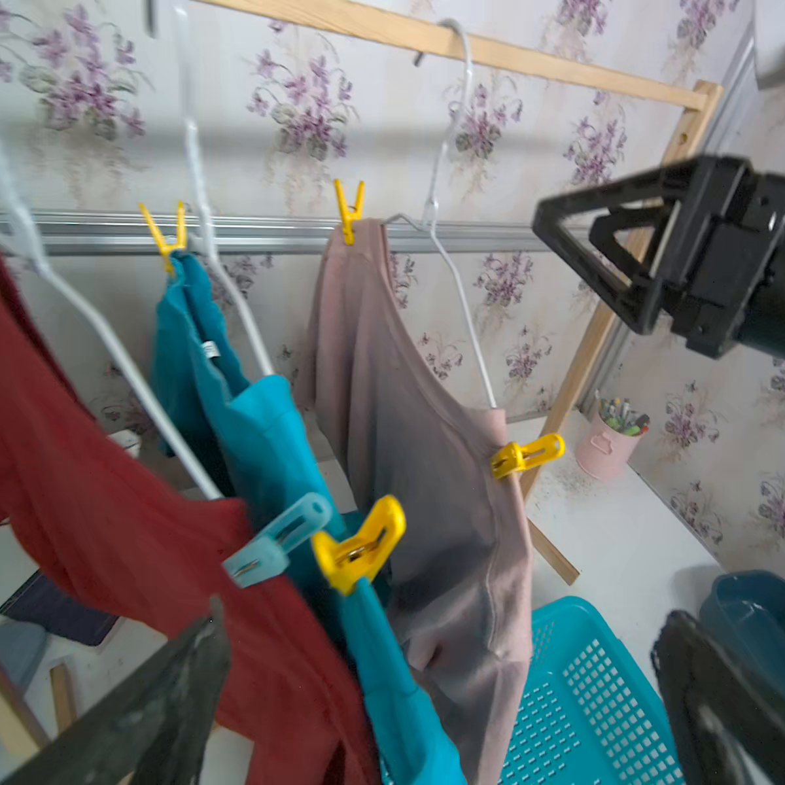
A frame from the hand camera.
**Would a move to the left bring the gripper in line with the yellow clothespin at (352, 554)?**
yes

**What side-to-side motion aligns the claw with the light blue clothespin at (260, 560) in meters? Tell me briefly.**
0.061 m left or so.

**Along the gripper's pointing direction, how far is the fingertip plane from the yellow clothespin at (352, 554) in meters? Tell me briefly.**
0.044 m from the fingertips.

**how far ahead along the gripper direction is the light blue clothespin at (260, 560)
(Unit: meters) Tell me briefly.**
Looks like 0.044 m.

